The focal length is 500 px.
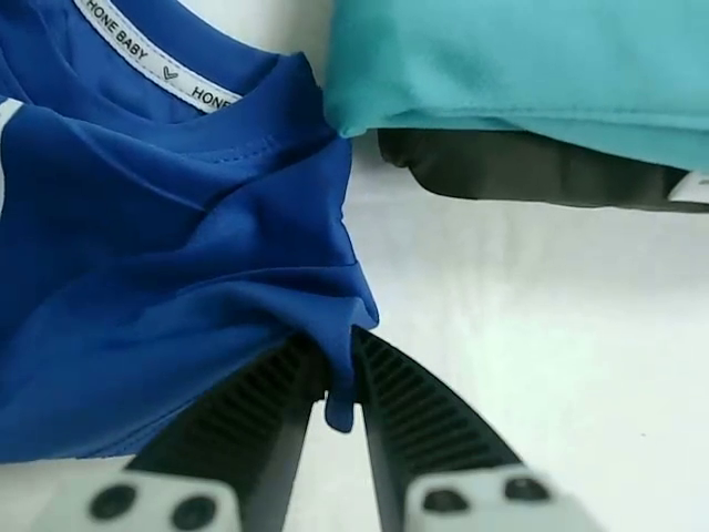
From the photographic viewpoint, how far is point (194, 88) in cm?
16.6

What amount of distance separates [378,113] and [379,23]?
20mm

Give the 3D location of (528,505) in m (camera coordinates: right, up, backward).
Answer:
(0.023, -0.034, -0.072)

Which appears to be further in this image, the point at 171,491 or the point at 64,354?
the point at 64,354

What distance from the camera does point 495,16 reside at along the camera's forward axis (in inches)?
4.30

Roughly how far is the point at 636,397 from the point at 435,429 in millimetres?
118

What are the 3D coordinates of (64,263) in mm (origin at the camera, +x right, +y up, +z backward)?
(-93, 1, -156)

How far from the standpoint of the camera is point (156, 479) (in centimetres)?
7.5

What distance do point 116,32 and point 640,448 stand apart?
0.745ft

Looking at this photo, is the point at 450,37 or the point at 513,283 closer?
the point at 450,37

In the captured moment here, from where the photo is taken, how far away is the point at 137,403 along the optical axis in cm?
14.3

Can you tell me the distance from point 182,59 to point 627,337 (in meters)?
0.18

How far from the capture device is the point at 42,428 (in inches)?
5.61

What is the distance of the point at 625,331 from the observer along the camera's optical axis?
0.18 m

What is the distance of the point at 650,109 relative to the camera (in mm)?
109

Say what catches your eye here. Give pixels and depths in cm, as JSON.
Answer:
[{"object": "dark shirt", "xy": [522, 166], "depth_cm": 13.6}]

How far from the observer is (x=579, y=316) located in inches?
6.97
